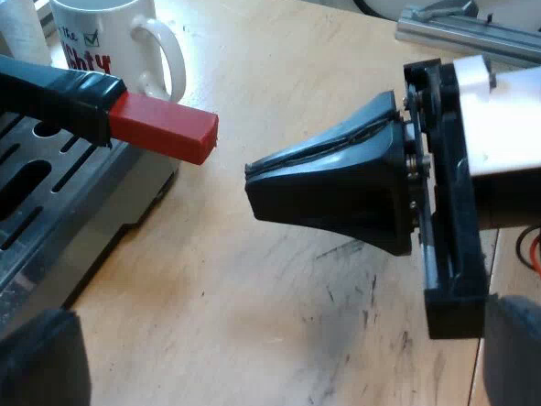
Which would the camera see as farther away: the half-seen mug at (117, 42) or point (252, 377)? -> the half-seen mug at (117, 42)
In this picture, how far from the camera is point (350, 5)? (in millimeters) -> approximately 1418 millimeters
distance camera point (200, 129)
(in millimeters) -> approximately 248 millimeters
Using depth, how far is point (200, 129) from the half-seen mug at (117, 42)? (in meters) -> approximately 0.239 meters
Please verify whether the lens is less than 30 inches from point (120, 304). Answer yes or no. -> yes
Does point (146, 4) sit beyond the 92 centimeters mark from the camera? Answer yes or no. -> no
